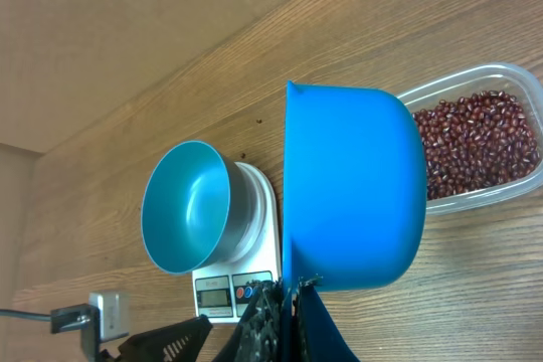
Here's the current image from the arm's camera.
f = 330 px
Is the blue scoop seen at x=354, y=157 nearer the camera than the scale seen at x=220, y=280, or is it the reverse?
The blue scoop.

Could a parallel gripper set to 30 mm close around the blue scoop seen at x=354, y=157? Yes or no?
No.

How long is the blue scoop seen at x=354, y=157 please?
Approximately 64 mm.

